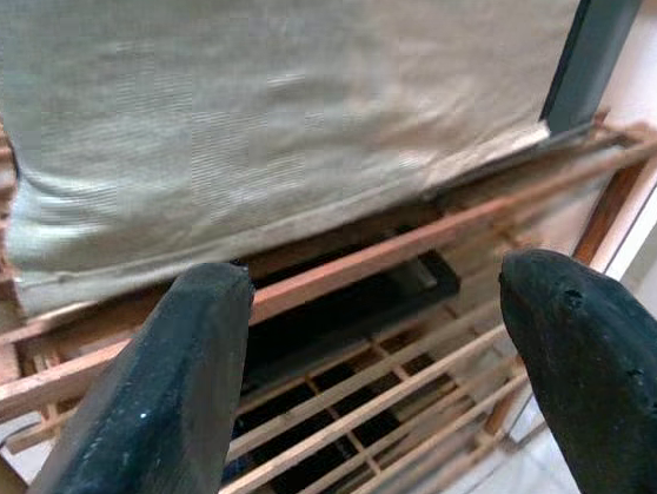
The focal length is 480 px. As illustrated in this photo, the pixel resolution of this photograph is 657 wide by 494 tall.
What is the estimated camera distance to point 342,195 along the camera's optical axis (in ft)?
0.82

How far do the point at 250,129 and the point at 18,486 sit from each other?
0.21 meters

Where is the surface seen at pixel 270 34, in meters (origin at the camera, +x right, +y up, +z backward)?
(-0.023, 0.085, -0.187)

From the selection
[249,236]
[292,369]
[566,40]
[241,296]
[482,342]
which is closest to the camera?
[241,296]

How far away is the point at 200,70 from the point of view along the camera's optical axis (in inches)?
7.11

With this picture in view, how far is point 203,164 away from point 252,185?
0.03 meters

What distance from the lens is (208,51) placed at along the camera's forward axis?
178 mm

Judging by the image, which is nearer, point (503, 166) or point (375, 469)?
point (503, 166)

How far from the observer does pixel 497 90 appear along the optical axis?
0.944 ft

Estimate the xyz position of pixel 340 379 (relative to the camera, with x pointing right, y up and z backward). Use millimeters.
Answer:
(12, -126, -455)

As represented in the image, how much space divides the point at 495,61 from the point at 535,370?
23.3cm

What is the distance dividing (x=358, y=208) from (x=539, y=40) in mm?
157

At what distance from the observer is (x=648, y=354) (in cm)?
6.0

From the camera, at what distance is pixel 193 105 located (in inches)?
7.33

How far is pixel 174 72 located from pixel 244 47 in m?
0.03

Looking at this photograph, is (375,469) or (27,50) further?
(375,469)

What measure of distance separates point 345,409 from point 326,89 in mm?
329

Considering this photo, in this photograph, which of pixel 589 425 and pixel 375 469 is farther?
pixel 375 469

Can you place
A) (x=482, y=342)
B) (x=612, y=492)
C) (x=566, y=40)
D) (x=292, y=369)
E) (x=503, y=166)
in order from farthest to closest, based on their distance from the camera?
(x=482, y=342), (x=292, y=369), (x=503, y=166), (x=566, y=40), (x=612, y=492)

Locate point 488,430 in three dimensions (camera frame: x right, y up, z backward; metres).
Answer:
(0.270, -0.311, -0.794)

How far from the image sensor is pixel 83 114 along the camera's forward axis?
17.1 centimetres

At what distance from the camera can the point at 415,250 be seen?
0.30 metres

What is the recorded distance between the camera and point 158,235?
206 mm
